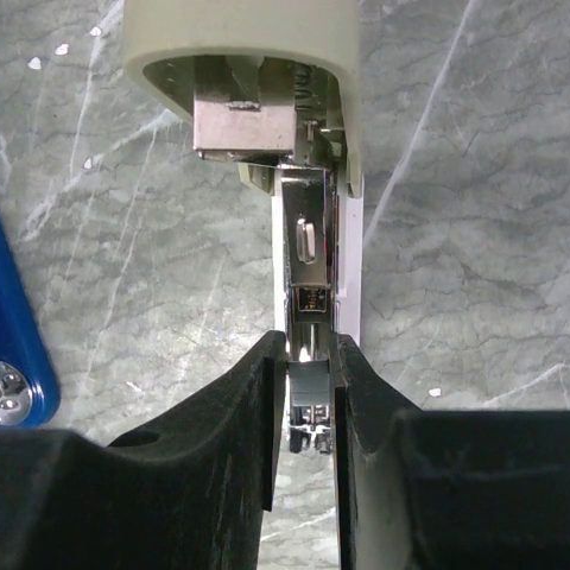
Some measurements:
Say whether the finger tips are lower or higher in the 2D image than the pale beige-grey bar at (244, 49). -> The finger tips are lower in the 2D image.
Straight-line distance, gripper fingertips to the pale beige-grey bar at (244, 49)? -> Around 10.3 centimetres to the pale beige-grey bar at (244, 49).
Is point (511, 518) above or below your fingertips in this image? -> In the image, point (511, 518) is below the fingertips.
